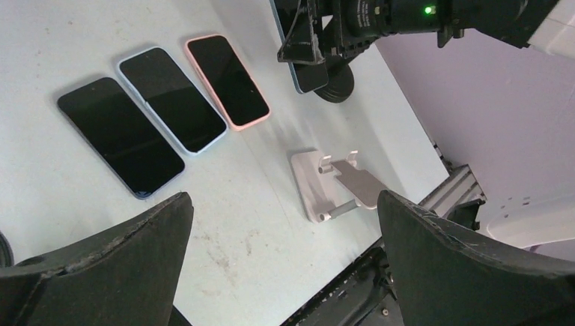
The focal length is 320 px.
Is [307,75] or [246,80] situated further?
[246,80]

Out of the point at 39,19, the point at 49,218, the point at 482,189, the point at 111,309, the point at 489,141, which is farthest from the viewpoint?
the point at 482,189

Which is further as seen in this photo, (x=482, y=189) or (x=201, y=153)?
(x=482, y=189)

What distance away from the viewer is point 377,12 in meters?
0.340

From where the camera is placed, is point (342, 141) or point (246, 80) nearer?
point (246, 80)

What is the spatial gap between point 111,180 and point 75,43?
0.179m

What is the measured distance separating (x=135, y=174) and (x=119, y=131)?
2.12 inches

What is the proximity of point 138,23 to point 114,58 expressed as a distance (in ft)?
0.229

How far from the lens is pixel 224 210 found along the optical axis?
0.416 m

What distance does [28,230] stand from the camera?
306 millimetres

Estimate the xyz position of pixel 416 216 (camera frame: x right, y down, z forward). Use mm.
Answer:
(43, 18, 107)

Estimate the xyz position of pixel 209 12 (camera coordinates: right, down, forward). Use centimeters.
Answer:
(-12.5, -24.1, 51.0)

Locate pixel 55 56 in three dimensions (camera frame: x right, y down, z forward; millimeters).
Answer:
(-271, -124, 370)

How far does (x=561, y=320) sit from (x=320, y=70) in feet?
1.477

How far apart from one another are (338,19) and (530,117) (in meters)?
0.512

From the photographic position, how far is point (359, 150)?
0.587 meters

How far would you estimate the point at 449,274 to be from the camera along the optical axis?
83mm

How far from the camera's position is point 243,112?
1.533ft

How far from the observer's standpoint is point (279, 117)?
1.688 feet

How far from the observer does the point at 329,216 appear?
0.470 metres

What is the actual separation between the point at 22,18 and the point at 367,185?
45.6 centimetres

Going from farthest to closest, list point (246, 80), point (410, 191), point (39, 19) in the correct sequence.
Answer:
point (410, 191)
point (246, 80)
point (39, 19)

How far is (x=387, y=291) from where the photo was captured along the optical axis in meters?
0.505
